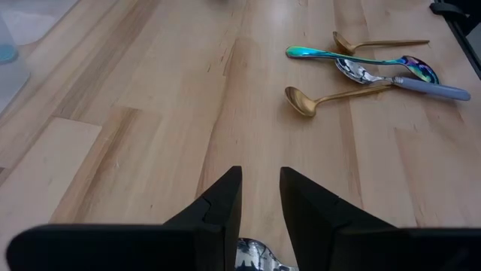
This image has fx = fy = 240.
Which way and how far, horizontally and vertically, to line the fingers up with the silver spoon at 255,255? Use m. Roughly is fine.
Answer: left: 0.00 m, down: 0.08 m
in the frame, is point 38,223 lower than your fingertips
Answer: yes
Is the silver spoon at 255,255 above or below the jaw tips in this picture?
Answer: below
